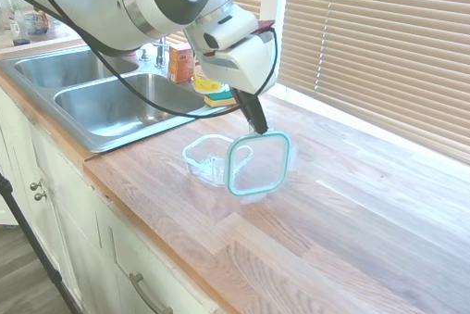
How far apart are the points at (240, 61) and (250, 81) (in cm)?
3.1
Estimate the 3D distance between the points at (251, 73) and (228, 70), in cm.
7.0
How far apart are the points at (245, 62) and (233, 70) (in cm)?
5.2
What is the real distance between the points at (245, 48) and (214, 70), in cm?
13.5
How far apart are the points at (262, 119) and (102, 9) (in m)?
0.310
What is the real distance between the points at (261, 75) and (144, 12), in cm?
17.5
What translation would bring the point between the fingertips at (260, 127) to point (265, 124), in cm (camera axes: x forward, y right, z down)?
-0.8, 0.8, -0.5
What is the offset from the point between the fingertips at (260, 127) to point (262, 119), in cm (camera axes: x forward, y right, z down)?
-1.6, 0.0, -1.2
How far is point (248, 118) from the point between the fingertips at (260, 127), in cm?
2.8
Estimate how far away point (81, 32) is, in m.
0.488
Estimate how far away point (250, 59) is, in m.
0.489
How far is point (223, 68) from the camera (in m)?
0.571
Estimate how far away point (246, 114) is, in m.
0.628
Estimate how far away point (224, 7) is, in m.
0.513
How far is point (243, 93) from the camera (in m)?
0.581
